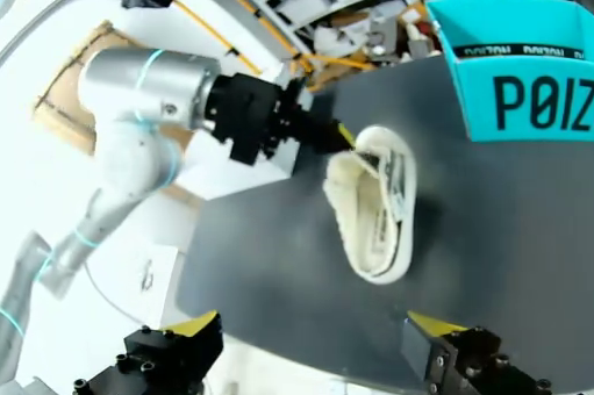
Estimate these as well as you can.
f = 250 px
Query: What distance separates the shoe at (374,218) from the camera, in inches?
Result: 13.5 inches.
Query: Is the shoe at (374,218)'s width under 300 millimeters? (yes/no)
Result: Yes.
